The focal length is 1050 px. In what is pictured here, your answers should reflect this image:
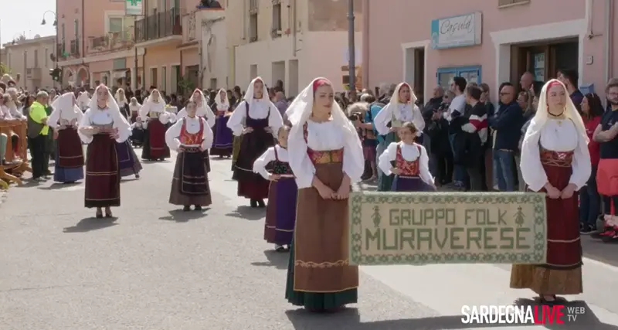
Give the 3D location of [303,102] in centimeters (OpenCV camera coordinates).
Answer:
(-4, -47, 786)

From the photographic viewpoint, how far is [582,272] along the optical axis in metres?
8.88

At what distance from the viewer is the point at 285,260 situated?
10.4 m

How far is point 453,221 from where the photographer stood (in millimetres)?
7742

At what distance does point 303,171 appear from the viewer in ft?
25.3

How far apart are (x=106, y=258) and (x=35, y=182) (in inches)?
401

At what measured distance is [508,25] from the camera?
54.3 ft

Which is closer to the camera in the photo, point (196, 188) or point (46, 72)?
point (196, 188)

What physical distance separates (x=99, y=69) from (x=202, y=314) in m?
52.9

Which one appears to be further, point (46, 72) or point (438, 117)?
point (46, 72)

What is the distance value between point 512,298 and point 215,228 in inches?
207

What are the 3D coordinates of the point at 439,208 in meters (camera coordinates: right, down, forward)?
(0.96, 0.32, 7.72)

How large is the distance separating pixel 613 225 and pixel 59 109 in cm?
1047

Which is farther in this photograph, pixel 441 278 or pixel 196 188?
pixel 196 188

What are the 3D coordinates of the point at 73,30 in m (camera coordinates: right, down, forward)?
(-14.55, -8.28, 64.62)

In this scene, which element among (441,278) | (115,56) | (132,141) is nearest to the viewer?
(441,278)

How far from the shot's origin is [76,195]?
1731 centimetres

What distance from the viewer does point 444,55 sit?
1878 centimetres

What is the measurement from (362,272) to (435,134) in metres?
7.34

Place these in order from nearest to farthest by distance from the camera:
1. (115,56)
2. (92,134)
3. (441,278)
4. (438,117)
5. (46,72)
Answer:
(441,278) → (92,134) → (438,117) → (115,56) → (46,72)

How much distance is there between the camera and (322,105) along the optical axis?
779 centimetres

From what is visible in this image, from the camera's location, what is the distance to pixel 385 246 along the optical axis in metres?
7.73

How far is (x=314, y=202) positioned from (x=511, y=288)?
198 centimetres
